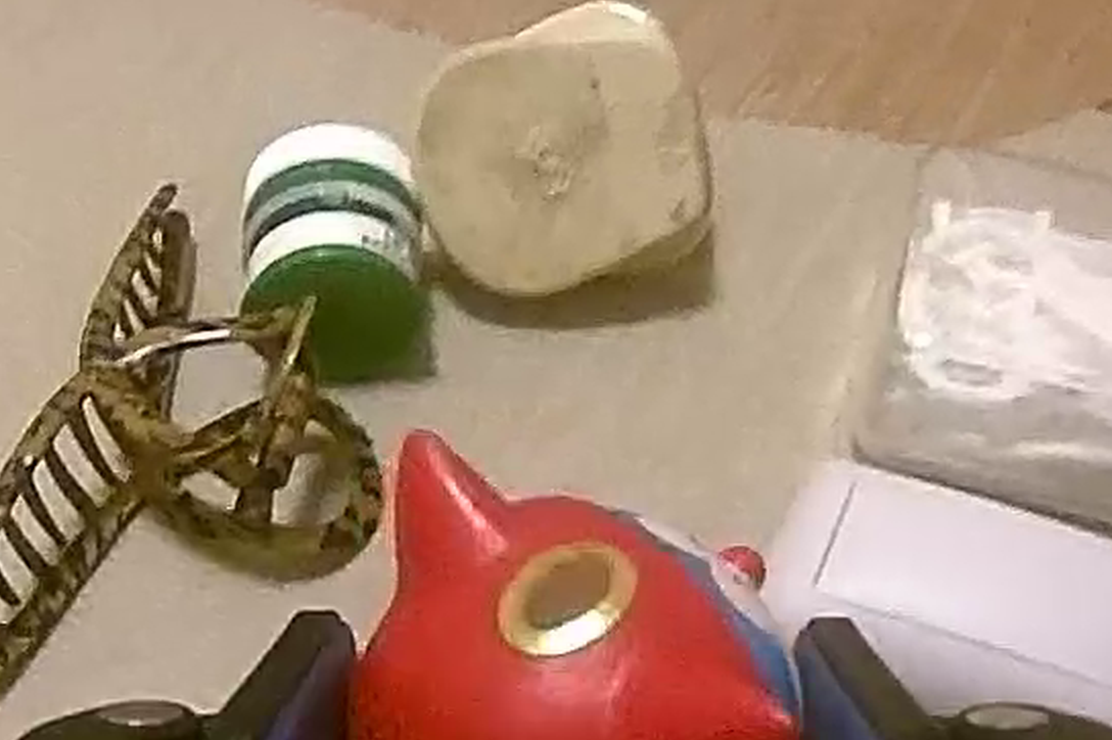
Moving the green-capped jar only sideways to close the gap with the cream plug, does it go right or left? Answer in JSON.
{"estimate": "right"}
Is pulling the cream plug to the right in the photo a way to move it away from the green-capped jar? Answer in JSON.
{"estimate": "yes"}
